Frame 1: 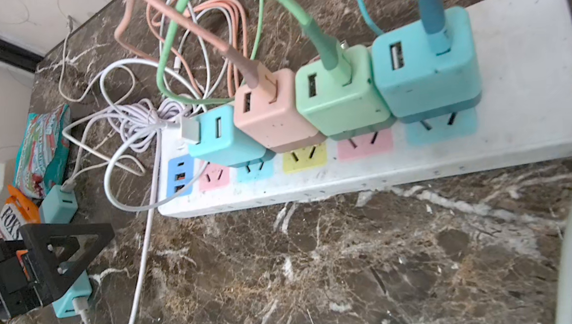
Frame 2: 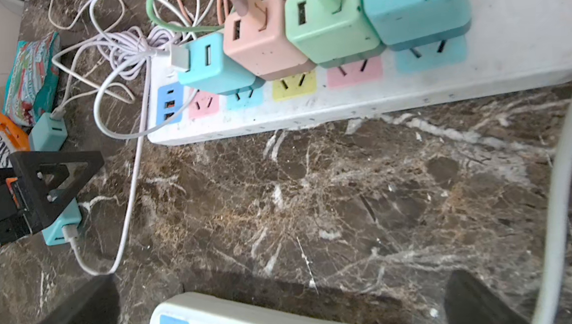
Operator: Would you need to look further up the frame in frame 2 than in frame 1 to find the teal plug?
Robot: yes
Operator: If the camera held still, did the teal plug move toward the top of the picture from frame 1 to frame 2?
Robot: yes
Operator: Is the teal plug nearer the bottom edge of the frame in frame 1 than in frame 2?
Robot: yes
